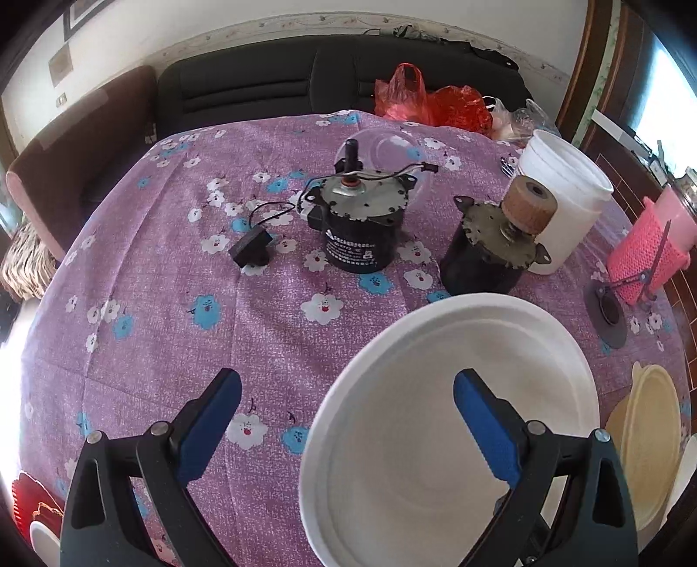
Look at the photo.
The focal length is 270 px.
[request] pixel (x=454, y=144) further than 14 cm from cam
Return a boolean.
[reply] true
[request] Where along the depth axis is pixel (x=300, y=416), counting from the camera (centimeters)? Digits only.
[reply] 14.0
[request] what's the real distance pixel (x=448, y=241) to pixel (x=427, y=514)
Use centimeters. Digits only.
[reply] 20.1
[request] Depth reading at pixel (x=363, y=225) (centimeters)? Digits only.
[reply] 15.6
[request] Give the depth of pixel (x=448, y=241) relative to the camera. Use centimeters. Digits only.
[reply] 21.1
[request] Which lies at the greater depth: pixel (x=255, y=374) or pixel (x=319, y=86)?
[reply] pixel (x=319, y=86)
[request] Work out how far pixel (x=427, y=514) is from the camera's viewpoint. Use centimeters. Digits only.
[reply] 10.8
